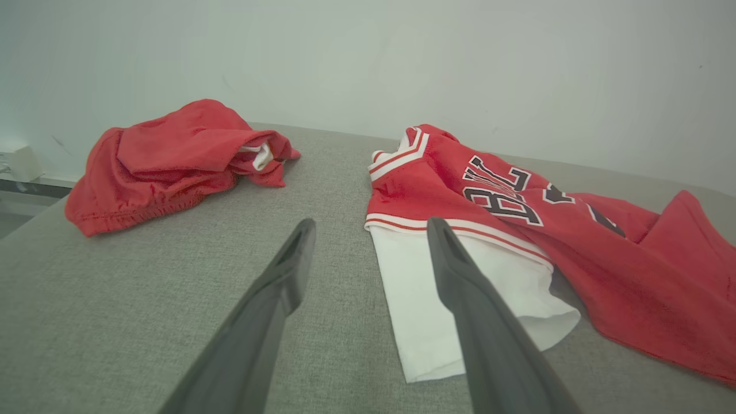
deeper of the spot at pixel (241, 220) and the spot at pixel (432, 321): spot at pixel (241, 220)
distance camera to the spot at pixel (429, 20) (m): 0.505
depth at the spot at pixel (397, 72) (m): 0.554
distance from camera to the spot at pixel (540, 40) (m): 0.515
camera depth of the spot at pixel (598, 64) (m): 0.531
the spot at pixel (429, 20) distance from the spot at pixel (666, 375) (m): 0.580
